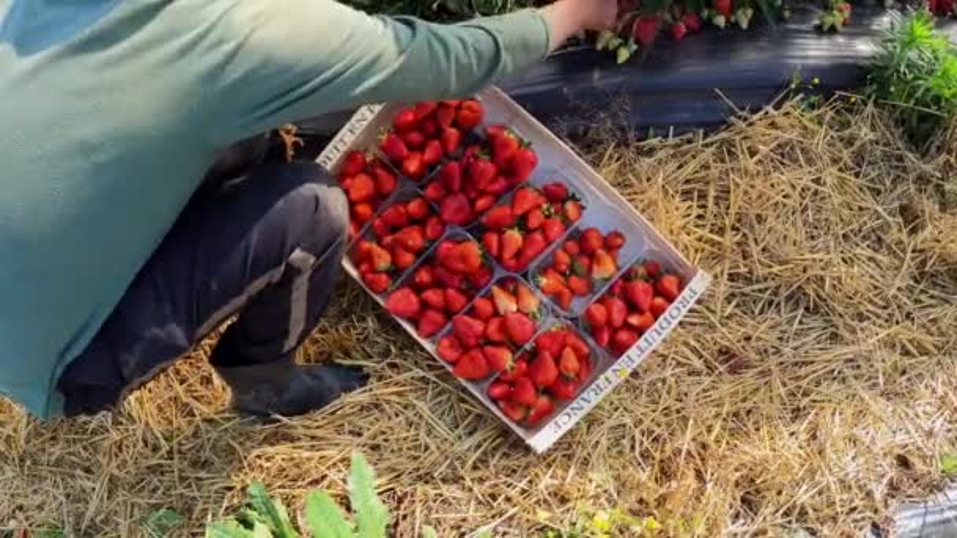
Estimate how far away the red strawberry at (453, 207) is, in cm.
191.1
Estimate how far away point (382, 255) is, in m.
1.91
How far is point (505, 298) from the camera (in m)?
1.88
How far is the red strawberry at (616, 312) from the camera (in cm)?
187.7
